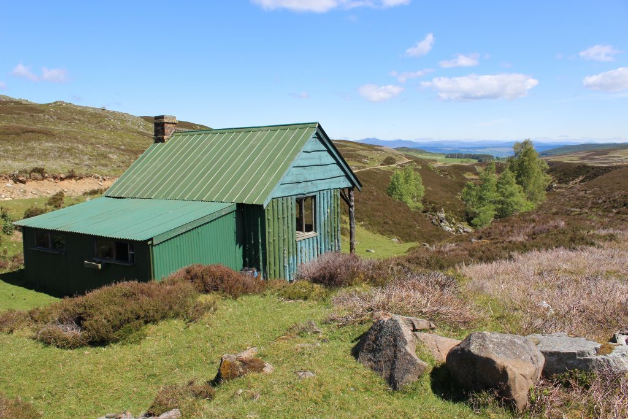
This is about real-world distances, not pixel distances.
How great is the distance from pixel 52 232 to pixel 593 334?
625 inches

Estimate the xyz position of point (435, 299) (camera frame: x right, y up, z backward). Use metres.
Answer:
(2.63, -1.95, -9.66)

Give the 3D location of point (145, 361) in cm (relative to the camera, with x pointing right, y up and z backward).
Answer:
(-351, -315, -930)

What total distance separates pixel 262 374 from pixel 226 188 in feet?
30.7

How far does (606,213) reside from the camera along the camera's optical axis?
28062 millimetres

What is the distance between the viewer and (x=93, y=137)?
2223 inches

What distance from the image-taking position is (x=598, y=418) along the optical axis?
5.78m

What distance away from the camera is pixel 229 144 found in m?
18.6

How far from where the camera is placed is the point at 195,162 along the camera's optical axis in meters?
18.3

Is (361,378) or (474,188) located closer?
(361,378)

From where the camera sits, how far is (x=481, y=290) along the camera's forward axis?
11.5 metres

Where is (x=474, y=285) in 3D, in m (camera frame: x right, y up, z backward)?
(4.22, -2.00, -11.77)

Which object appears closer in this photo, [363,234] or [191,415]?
[191,415]

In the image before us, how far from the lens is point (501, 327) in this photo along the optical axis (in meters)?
8.88

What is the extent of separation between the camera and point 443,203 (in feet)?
194

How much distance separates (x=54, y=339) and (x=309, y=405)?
6900 millimetres

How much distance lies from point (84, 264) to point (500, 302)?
40.1ft

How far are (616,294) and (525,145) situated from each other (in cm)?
6745

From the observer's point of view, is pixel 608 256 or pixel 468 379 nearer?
pixel 468 379

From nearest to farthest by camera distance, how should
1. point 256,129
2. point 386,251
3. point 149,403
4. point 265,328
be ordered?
1. point 149,403
2. point 265,328
3. point 256,129
4. point 386,251

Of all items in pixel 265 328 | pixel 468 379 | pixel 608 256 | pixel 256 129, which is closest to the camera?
pixel 468 379

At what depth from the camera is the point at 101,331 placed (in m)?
9.98

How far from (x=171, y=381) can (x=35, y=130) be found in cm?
4597
